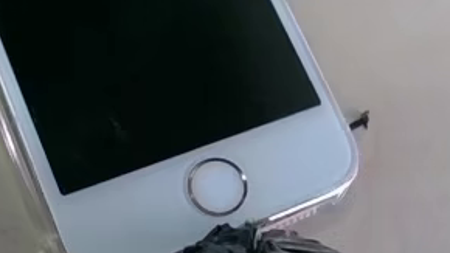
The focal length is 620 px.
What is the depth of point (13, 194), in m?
0.109
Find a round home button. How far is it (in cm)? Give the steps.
Position in the image: (218, 182)
Opposite edges: (186, 187), (247, 187)
Size in pixels = 247 − 186 = 61 px
Real size ≈ 1.1 cm
Distance from the camera = focal length × real size ÷ size in pixels = 620 × 1.1 ÷ 61 = 11.2 cm
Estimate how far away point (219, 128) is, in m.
0.114
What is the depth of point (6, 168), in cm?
11.0
